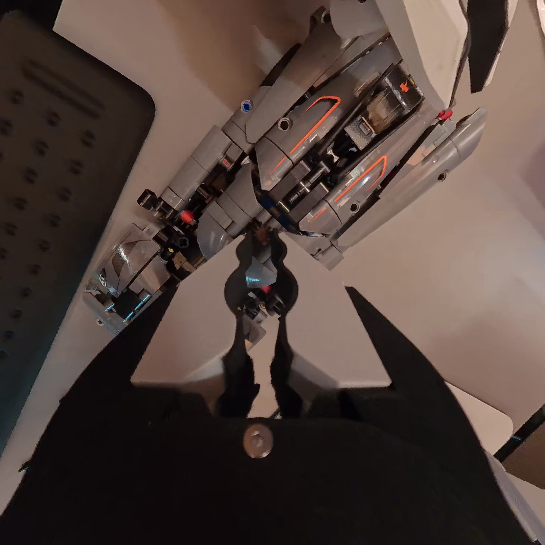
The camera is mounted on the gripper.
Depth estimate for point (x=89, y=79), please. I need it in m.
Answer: 0.159 m.
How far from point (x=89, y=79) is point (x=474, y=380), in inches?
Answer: 17.4 in.
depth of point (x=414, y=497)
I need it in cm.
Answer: 4.6 cm.
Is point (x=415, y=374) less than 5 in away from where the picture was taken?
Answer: Yes.
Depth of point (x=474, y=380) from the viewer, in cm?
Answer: 30.0 cm.
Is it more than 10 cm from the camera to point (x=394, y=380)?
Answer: No.
